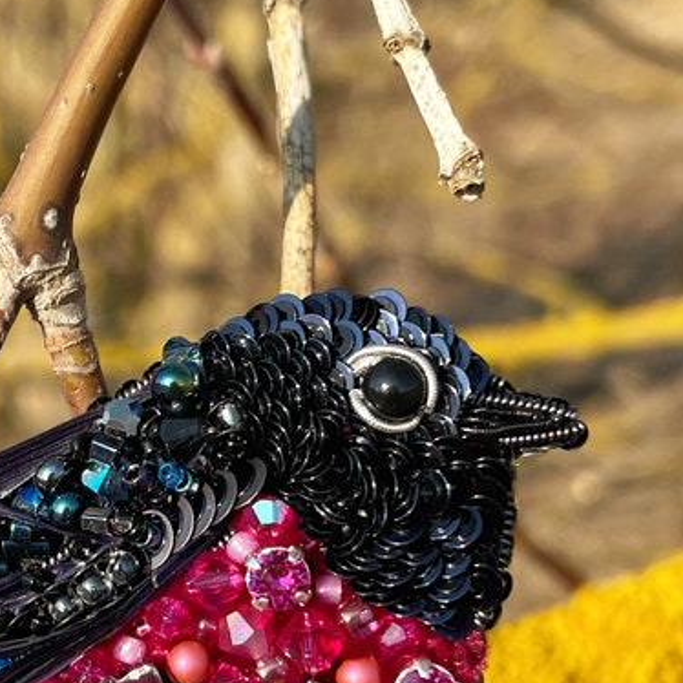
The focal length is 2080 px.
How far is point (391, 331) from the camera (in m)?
0.14
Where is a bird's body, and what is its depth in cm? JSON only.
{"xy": [90, 634], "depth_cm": 13.5}
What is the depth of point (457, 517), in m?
0.14
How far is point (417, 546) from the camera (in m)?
0.14
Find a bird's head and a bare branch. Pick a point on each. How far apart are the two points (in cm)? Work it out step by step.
Bird's head: at (395, 446), depth ~ 14.1 cm
Bare branch: at (287, 52), depth ~ 15.7 cm
Offset across the image ~ 3.1 cm
Depth offset = 15.7 - 14.1 = 1.6 cm
Distance = sqrt(offset across the image**2 + depth offset**2) = sqrt(3.1**2 + 1.6**2) = 3.5 cm
